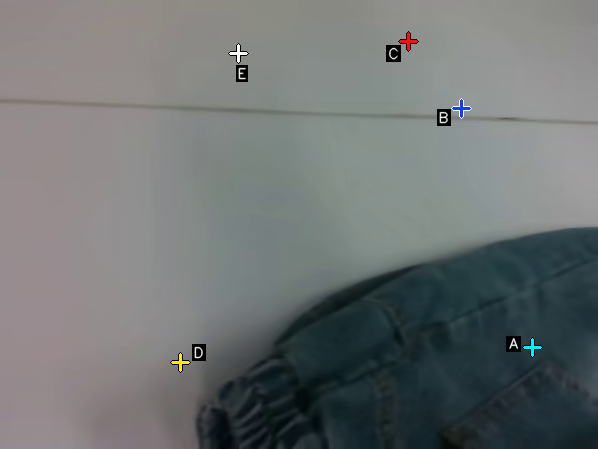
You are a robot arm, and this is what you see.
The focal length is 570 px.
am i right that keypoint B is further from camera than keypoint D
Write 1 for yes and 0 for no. 1
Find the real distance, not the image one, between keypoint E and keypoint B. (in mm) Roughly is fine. approx 214 millimeters
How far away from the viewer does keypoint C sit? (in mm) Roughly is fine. I'd estimate 546 millimeters.
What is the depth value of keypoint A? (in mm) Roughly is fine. It's roughly 362 millimeters from the lens.
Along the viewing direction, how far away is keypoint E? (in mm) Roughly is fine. 433 millimeters or so.
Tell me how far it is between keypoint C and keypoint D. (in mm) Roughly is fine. approx 399 millimeters
